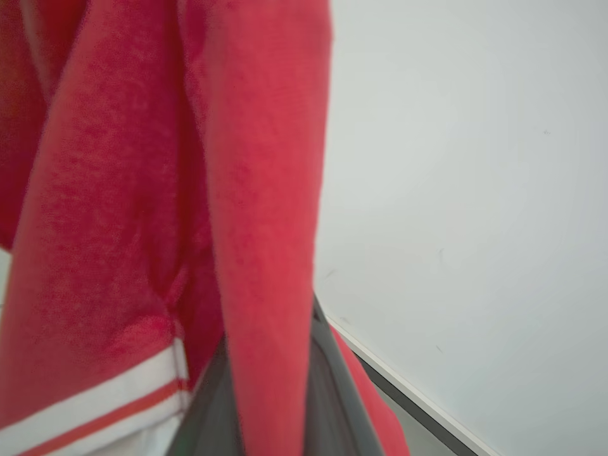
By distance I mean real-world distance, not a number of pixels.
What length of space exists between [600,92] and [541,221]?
0.526ft

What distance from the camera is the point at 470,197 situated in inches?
17.86

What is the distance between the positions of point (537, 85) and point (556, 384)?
1.311 feet

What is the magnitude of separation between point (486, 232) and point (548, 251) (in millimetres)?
77

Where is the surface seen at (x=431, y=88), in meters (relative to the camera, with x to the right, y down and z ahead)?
(0.179, -0.196, 0.459)

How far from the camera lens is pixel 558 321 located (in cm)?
41.6

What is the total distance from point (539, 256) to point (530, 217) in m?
0.053

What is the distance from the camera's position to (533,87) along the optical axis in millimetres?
401

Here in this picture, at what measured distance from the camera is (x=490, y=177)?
0.438 metres

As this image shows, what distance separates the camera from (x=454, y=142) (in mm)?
454

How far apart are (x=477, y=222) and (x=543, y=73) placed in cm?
19.6

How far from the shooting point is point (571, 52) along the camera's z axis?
0.375m

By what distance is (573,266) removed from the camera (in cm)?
40.4

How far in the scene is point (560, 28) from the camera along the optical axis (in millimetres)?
376

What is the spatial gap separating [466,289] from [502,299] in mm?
48

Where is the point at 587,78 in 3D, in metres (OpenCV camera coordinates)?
(0.329, -0.174, 0.372)

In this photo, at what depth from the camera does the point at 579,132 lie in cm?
38.5

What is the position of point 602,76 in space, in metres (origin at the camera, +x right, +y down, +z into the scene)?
(0.342, -0.174, 0.365)
